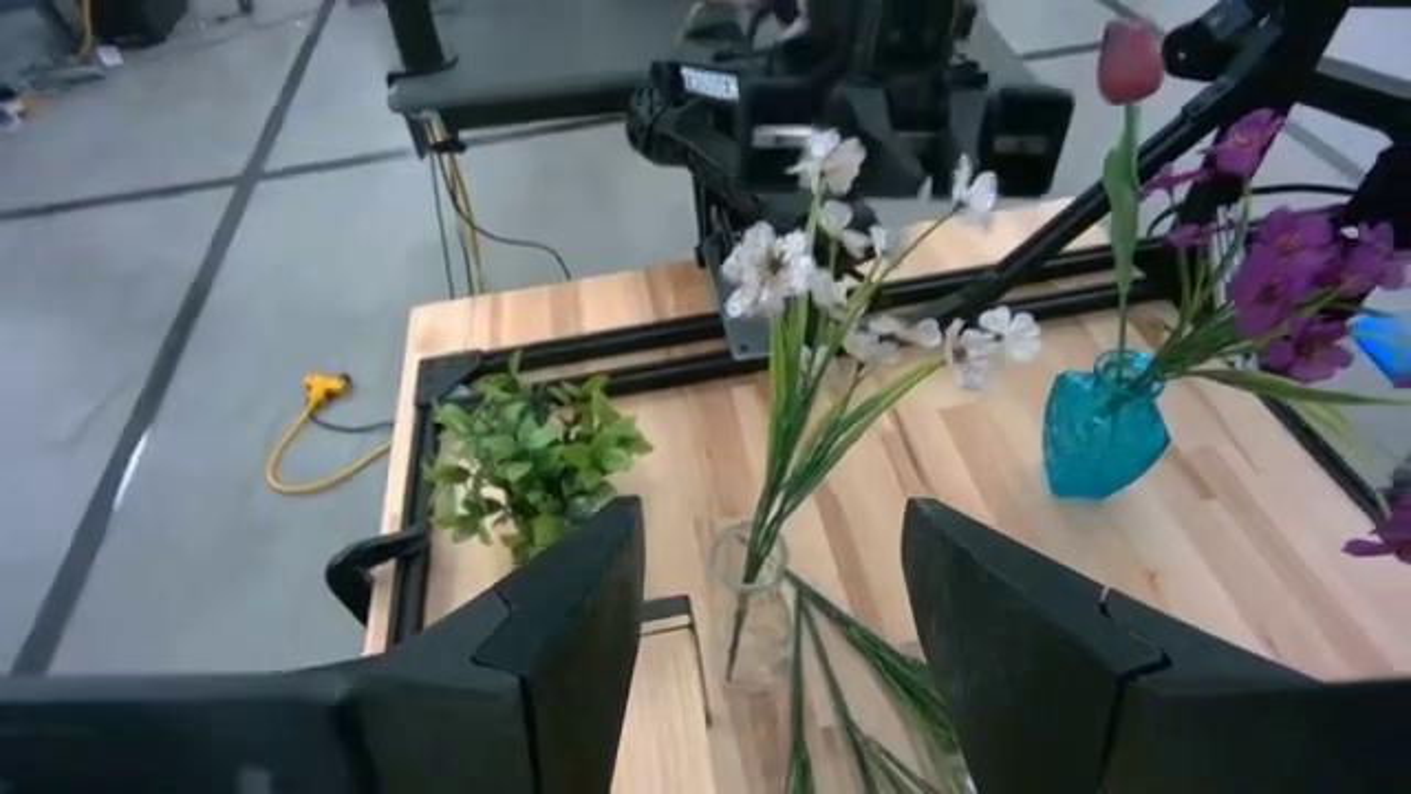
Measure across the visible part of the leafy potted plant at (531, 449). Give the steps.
Actual size ≈ 14.3 cm
Edge pixels: (433, 520), (605, 396)
Size in pixels = √((605 - 433)² + (520 - 396)²) = 212 px
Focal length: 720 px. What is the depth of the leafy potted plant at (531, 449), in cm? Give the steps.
Distance from the camera = focal length × actual size / size in pixels = 720 × 14.3 / 212 = 48.6 cm
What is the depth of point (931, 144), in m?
0.386
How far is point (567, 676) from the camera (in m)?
0.067
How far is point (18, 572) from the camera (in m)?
1.639
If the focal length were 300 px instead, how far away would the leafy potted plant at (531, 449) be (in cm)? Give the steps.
Distance from the camera = focal length × actual size / size in pixels = 300 × 14.3 / 212 = 20.2 cm
